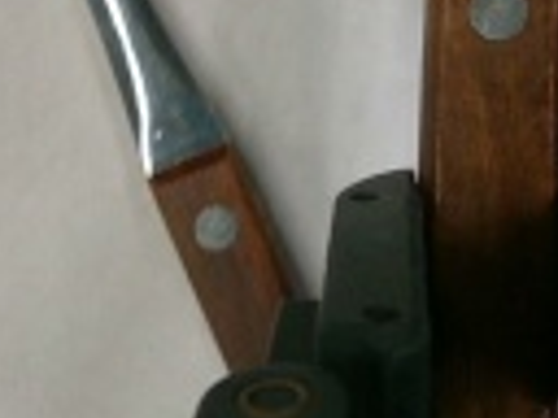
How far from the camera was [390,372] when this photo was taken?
0.214 ft

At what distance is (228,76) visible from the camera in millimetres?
144

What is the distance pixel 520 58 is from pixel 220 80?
0.220 feet

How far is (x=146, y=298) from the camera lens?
148 millimetres

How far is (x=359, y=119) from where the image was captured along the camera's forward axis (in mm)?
144

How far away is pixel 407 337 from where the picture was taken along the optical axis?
67 millimetres

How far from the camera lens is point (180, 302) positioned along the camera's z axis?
148 mm

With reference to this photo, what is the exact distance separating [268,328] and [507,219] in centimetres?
5.9

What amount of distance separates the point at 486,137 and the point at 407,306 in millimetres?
23

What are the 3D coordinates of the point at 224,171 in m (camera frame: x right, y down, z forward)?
(-0.007, -0.005, 0.137)

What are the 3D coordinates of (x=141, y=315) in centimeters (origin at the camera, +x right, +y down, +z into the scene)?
(-2.0, 1.6, 14.8)

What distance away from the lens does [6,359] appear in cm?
14.9

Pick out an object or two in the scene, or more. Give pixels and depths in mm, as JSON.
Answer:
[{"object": "knife", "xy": [494, 97], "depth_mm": 85}]

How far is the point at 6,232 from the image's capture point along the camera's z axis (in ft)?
0.483

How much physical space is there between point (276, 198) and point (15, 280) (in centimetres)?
4.1
